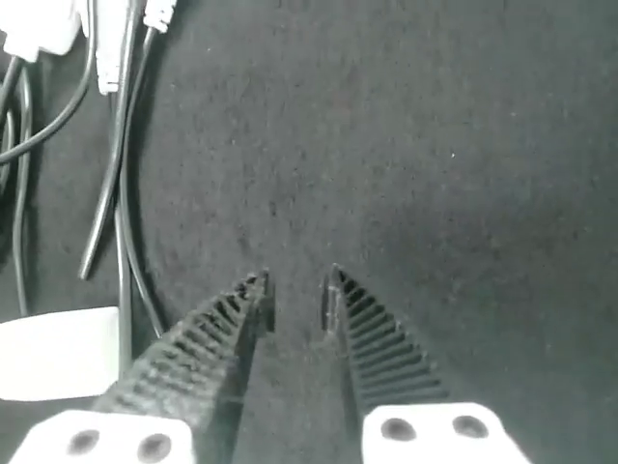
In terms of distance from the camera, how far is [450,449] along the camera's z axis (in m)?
0.073

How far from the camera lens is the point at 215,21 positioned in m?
0.186

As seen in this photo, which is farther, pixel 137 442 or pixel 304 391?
pixel 304 391

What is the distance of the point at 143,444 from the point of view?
0.238ft

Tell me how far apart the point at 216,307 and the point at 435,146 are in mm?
109

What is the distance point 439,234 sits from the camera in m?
0.171

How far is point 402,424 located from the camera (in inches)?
3.06

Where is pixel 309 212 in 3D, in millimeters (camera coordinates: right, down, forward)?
(2, -5, 179)

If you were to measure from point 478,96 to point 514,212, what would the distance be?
0.153 feet

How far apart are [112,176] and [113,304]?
5.6 cm

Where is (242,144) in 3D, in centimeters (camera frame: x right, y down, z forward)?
(-2.6, -3.3, 18.4)

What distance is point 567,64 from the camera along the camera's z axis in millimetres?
166

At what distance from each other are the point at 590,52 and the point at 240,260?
0.514ft

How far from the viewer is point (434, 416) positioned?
0.254 ft

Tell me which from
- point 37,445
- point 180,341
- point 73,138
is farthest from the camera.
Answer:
point 73,138

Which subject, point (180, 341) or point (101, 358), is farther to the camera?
point (101, 358)

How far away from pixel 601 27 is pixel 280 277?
0.156 meters

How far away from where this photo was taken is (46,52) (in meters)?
0.198

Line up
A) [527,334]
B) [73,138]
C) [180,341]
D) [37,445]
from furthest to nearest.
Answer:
[73,138] > [527,334] > [180,341] > [37,445]

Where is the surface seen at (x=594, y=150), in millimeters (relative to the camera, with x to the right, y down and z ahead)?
(108, -27, 163)

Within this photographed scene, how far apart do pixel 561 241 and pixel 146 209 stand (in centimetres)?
16.6

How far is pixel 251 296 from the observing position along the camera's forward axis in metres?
0.117
